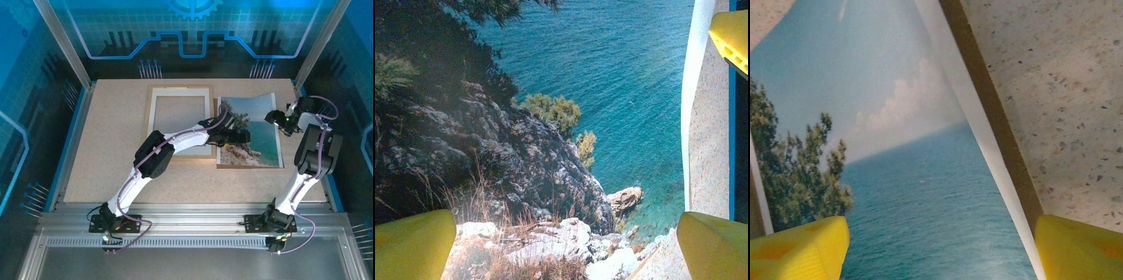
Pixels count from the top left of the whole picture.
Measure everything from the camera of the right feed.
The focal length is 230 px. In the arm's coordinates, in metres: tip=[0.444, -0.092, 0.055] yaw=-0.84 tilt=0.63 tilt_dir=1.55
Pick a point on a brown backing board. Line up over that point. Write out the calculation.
Brown backing board: pixel (995, 116)
Where the gripper would land: (975, 199)
Gap right in the picture ≈ 0.012 m
Gap up in the picture ≈ 0.047 m
Picture right, in the arm's axes = (cos(yaw), sin(yaw)) = (cos(-0.84), sin(-0.84)) = (0.667, -0.745)
Picture up, in the arm's axes = (-sin(yaw), cos(yaw)) = (0.745, 0.667)
Move = gap right · picture right + gap up · picture up = 0.012 · (0.667, -0.745) + 0.047 · (0.745, 0.667) = (0.043, 0.022) m
New position = tip + move = (0.444, -0.092) + (0.043, 0.022) = (0.487, -0.070) m
Length of the move = √(0.043² + 0.022²) = 0.048 m
Lined up to begin with (within 0.02 m)? 0.048 ≥ 0.02, so no
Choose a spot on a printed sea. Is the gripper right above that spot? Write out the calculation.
Printed sea: pixel (913, 198)
Where the gripper would land: (975, 199)
Gap right in the picture ≈ -0.044 m
Gap up in the picture ≈ -0.005 m
Picture right, in the arm's axes = (cos(yaw), sin(yaw)) = (cos(-0.84), sin(-0.84)) = (0.667, -0.745)
Picture up, in the arm's axes = (-sin(yaw), cos(yaw)) = (0.745, 0.667)
Move = gap right · picture right + gap up · picture up = -0.044 · (0.667, -0.745) + (-0.005) · (0.745, 0.667) = (-0.033, 0.029) m
New position = tip + move = (0.444, -0.092) + (-0.033, 0.029) = (0.411, -0.063) m
Length of the move = √((-0.033)² + 0.029²) = 0.044 m
Lined up (within 0.02 m)? 0.044 ≥ 0.02, so no
